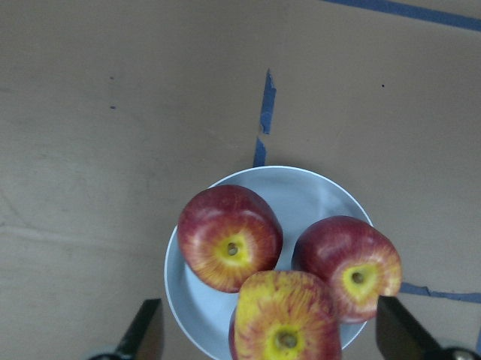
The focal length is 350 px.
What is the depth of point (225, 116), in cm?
29.6
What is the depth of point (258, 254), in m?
0.238
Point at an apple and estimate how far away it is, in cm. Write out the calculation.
Pixel: (229, 230)
Opposite edges: (186, 262), (270, 208)
Apparent size = √((270 − 186)² + (262 − 208)²) = 100 px
True size ≈ 7.0 cm
Depth = focal length × true size / apparent size = 350 × 7.0 / 100 = 24.5 cm
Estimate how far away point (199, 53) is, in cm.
28.9
